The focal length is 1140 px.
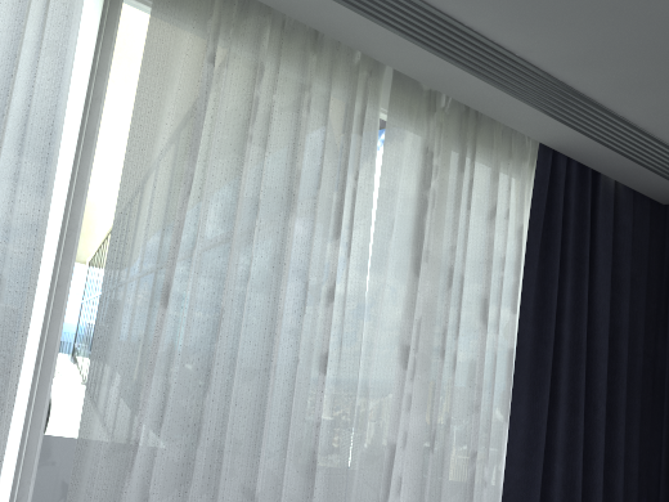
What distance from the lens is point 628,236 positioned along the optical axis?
17.9ft

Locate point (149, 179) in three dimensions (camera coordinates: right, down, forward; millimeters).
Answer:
(-565, -222, 3526)

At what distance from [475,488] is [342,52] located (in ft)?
5.95

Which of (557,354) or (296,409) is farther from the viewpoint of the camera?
(557,354)

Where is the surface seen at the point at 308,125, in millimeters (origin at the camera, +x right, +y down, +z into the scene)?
(-94, -450, 4056)

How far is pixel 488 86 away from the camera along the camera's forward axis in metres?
4.33

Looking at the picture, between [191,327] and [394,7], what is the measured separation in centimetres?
123

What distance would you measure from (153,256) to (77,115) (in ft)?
1.63

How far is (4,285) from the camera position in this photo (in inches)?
127

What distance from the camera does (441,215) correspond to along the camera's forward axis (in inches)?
178

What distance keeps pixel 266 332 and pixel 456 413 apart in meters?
1.10

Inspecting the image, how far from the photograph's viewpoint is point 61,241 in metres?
3.43

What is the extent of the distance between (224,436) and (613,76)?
73.5 inches

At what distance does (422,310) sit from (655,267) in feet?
5.81

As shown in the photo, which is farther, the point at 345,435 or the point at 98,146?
the point at 345,435

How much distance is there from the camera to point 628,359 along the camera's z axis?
18.0 ft

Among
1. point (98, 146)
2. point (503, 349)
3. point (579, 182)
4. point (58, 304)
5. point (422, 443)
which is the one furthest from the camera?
point (579, 182)

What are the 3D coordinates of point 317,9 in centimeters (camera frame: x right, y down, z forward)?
(-6, -81, 380)

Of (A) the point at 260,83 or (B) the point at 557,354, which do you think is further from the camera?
(B) the point at 557,354

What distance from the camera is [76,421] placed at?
3.55 meters

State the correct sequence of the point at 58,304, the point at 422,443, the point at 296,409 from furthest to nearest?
the point at 422,443 → the point at 296,409 → the point at 58,304

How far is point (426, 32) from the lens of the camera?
3.87m

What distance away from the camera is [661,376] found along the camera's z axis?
18.2 feet
